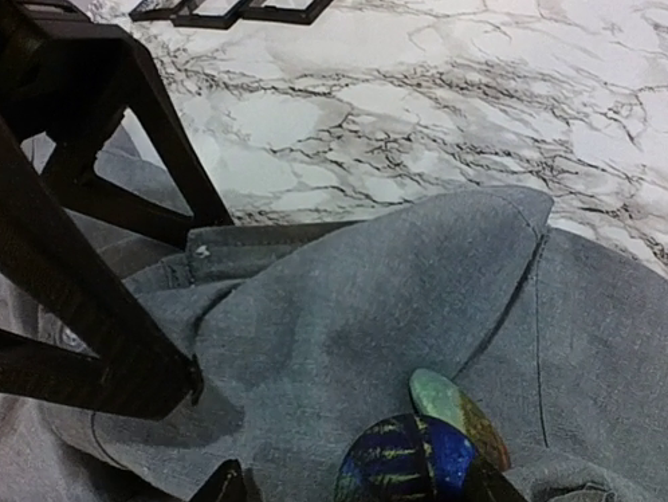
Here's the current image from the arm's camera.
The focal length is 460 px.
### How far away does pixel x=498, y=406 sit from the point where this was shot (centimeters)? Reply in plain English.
The estimated depth of pixel x=498, y=406 from the camera is 16.3 cm.

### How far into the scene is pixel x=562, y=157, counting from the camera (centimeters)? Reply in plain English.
Pixel x=562, y=157 sits 21.6 cm from the camera.

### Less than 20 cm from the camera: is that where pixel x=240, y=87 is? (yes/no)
No

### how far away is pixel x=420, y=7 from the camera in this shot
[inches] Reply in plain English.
Pixel x=420, y=7 is at a depth of 11.8 in.

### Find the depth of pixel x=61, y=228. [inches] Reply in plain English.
Along the camera's viewing axis, pixel x=61, y=228 is 2.6 in out.

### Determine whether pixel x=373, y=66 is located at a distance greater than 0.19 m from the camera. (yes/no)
Yes

